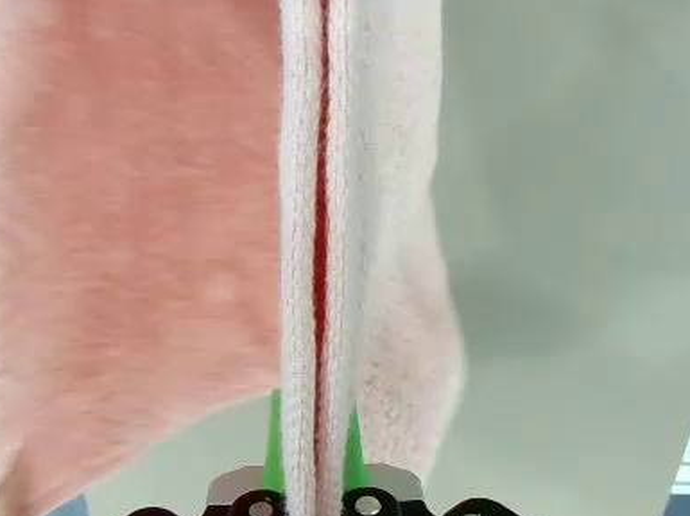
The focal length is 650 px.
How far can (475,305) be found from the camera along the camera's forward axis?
0.52 metres

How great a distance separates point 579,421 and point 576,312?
0.10 meters

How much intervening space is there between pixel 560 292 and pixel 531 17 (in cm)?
21.6

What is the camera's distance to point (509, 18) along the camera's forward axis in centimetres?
44.8

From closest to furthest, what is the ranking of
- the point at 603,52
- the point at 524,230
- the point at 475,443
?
1. the point at 603,52
2. the point at 524,230
3. the point at 475,443

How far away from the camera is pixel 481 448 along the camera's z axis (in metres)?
0.55

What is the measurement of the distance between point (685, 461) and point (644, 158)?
44.1 cm

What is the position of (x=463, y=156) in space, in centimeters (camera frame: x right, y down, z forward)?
(9.0, -7.6, 48.2)

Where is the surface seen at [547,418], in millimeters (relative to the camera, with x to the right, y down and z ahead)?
(177, 139, 537)

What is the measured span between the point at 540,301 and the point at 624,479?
0.20 meters

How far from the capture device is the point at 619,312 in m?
0.50

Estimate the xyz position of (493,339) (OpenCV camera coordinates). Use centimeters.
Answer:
(12.2, 6.7, 52.2)

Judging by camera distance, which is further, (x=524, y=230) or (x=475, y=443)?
(x=475, y=443)

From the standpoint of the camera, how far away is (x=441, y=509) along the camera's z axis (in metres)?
0.58

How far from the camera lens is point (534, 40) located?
449 mm

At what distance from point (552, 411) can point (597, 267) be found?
133mm

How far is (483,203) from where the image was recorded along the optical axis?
1.609ft

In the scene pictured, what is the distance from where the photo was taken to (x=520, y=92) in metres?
0.46

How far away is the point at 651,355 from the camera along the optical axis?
50.8cm

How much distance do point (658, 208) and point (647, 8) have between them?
156 millimetres

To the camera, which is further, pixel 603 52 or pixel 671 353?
pixel 671 353

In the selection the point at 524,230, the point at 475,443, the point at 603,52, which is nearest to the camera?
the point at 603,52

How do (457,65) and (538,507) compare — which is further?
(538,507)
